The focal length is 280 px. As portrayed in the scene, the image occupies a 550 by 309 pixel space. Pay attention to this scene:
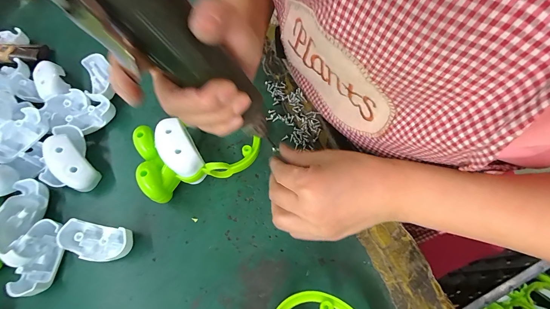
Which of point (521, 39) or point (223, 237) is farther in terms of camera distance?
point (223, 237)

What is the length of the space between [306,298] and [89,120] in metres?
0.318

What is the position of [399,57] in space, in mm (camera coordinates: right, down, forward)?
(66, -52, 147)

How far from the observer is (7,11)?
42.8 centimetres

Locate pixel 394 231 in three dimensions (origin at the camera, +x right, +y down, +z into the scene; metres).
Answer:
(0.117, 0.075, 0.271)

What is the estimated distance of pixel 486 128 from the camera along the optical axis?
5.50 inches

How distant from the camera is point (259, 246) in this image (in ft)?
0.908

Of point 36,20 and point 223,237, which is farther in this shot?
point 36,20

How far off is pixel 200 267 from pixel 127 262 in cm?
7.4

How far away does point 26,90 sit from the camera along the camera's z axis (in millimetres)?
346

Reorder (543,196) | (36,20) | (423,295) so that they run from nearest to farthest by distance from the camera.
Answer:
(543,196)
(423,295)
(36,20)

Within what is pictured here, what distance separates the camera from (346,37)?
0.165 metres

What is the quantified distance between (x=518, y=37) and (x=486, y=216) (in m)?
0.130

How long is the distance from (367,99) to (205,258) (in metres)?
0.209

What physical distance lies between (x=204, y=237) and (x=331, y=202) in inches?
5.67

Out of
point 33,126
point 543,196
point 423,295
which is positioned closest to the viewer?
point 543,196

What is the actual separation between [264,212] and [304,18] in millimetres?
184

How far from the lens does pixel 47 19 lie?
1.385 feet

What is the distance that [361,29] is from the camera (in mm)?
154

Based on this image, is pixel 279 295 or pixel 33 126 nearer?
pixel 279 295

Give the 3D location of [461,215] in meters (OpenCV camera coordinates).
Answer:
(0.133, 0.044, 0.199)

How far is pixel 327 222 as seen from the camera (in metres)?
0.217

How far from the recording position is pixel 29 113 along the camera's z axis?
0.988 ft
